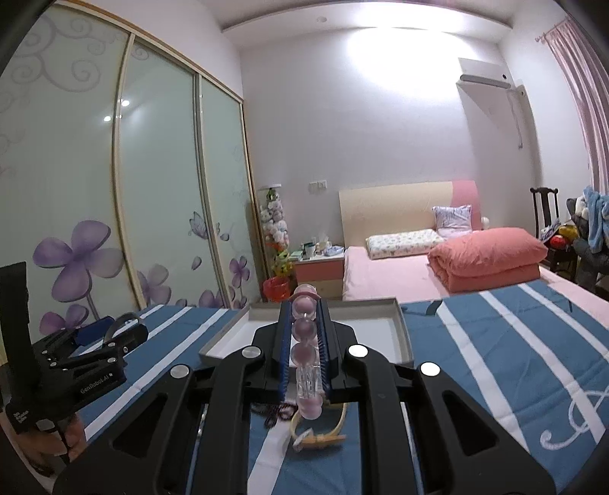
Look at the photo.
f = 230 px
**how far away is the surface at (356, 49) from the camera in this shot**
187.7 cm

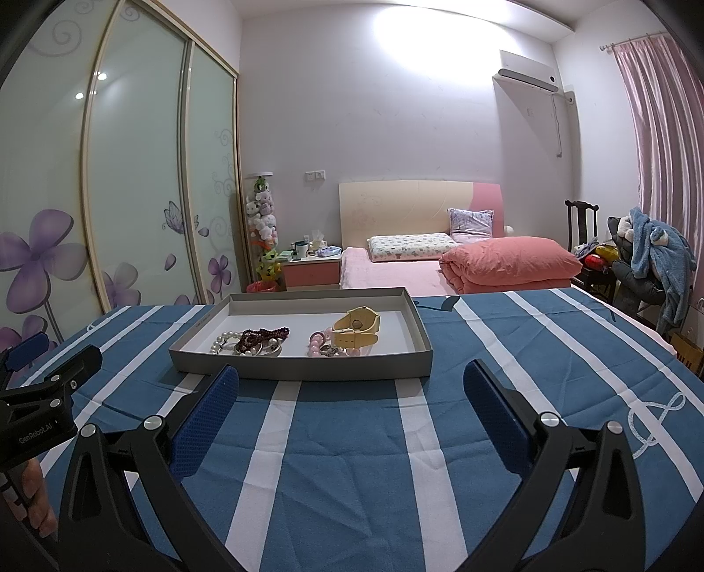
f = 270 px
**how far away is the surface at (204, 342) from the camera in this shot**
36.7 cm

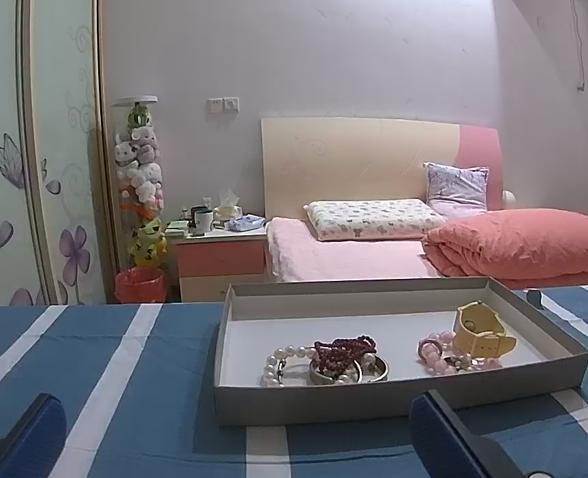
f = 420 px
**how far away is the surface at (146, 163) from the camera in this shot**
202.3 cm

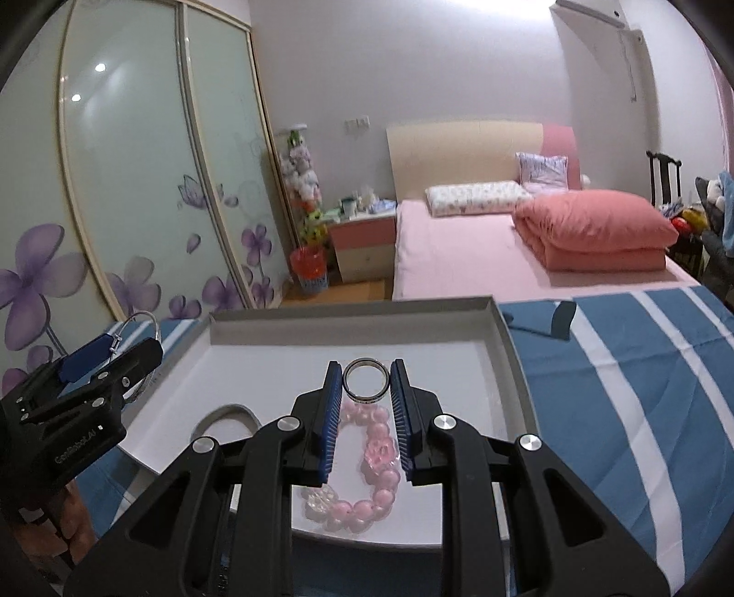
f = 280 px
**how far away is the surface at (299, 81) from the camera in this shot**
162.2 cm

